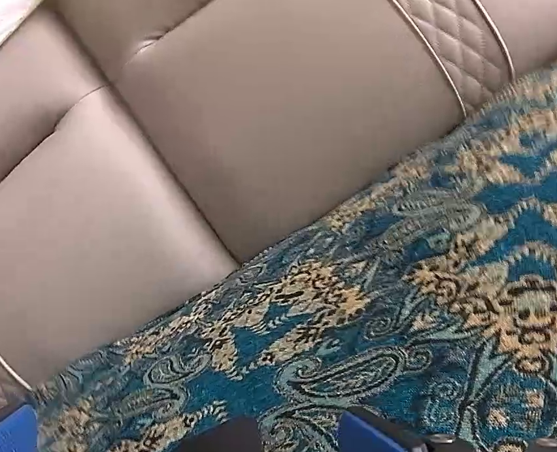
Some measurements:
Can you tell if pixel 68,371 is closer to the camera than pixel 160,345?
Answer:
No
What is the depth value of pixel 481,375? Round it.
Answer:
Pixel 481,375 appears at a camera distance of 20 cm.
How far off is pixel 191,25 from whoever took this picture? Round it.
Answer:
Pixel 191,25 sits 49 cm from the camera.
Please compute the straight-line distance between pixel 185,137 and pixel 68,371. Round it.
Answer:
Pixel 185,137 and pixel 68,371 are 29 cm apart.
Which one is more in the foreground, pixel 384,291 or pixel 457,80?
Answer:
Comparing how far pixel 384,291 and pixel 457,80 are from the camera, the nearer is pixel 384,291.
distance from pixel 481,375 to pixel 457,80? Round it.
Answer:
Between pixel 481,375 and pixel 457,80, the distance is 35 cm.
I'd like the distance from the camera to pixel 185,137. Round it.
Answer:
In this image, the depth of pixel 185,137 is roughly 49 cm.
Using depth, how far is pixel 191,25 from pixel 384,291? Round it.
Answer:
Going straight from pixel 191,25 to pixel 384,291 covers 36 cm.
